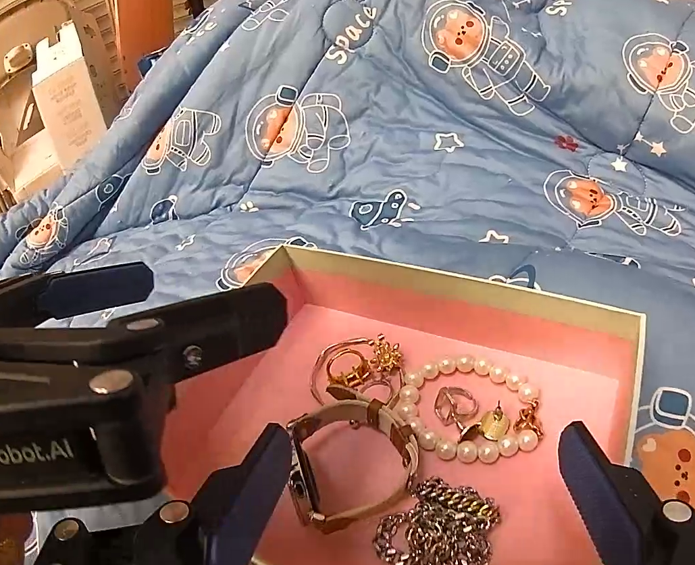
| point <315, 146> range from camera | 385 mm. |
| farther from lens, point <127, 223> or point <115, 276> | Point <127, 223>. |
| excess range of point <318, 213> relative to point <138, 324> | 288 mm. |
| point <408, 64> behind point <639, 115> (depth) | 96 mm. |
